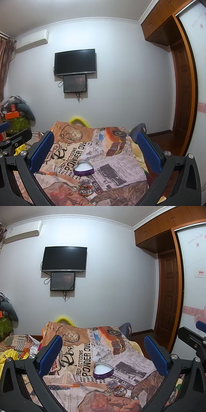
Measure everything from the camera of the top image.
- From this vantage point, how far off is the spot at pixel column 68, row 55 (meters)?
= 1.48
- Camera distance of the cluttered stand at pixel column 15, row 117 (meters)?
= 1.13
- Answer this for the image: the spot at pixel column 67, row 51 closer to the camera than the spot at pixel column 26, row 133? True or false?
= false
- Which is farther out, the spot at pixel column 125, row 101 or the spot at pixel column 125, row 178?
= spot at pixel column 125, row 101
